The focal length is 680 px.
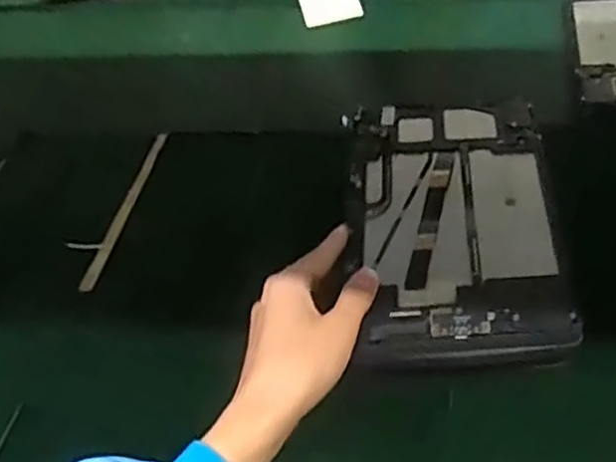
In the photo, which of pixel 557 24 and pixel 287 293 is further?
pixel 557 24

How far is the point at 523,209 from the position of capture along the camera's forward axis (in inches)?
18.58

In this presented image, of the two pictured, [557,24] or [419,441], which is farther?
[557,24]

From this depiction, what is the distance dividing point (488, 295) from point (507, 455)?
10.3 cm

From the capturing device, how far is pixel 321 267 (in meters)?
0.437

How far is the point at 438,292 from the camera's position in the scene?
0.434 m

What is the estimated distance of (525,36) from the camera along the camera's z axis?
78.5 centimetres

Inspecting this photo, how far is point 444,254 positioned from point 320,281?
0.086 m

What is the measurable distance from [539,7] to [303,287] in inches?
22.15

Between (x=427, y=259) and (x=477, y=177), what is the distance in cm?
8.8

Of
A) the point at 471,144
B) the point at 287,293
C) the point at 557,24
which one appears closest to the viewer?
the point at 287,293

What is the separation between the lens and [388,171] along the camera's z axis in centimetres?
52.5

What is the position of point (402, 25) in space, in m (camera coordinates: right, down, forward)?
(0.120, -0.250, 0.836)

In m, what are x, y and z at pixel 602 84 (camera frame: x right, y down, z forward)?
(0.285, -0.144, 0.620)

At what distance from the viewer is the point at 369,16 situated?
85.4 cm

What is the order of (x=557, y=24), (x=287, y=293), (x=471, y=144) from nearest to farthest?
(x=287, y=293) < (x=471, y=144) < (x=557, y=24)

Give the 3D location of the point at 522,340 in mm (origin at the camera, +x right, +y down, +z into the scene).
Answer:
(134, 68, 401)

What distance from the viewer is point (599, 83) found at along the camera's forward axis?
0.621 m

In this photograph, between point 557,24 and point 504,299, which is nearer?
point 504,299

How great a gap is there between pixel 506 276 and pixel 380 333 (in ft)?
0.300

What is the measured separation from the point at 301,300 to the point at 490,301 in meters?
0.120

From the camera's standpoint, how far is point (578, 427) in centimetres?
40.4

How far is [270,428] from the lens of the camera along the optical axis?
35.8 cm
